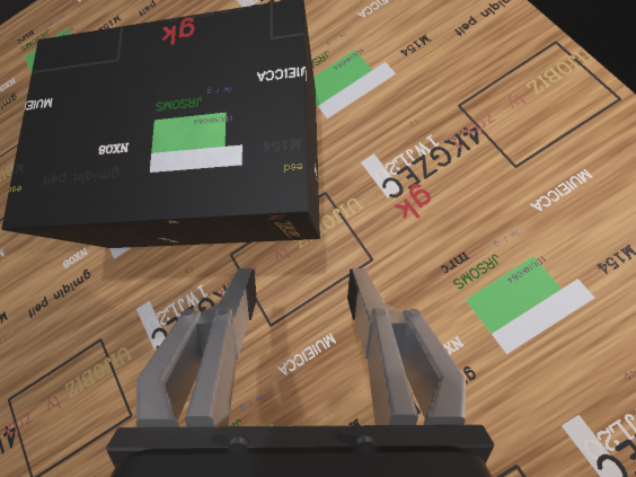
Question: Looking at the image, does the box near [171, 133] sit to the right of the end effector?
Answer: No.

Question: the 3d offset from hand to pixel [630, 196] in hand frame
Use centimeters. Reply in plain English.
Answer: 25.0 centimetres to the right, 3.8 centimetres up and 5.8 centimetres forward from the fingertips.

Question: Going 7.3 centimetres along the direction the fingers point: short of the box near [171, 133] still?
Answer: No.

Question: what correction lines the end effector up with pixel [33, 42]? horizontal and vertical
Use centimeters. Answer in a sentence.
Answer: Jog 31.8 centimetres to the left and 17.7 centimetres up.

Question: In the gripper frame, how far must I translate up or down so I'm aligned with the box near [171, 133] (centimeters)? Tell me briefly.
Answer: Approximately 8.3 centimetres up.

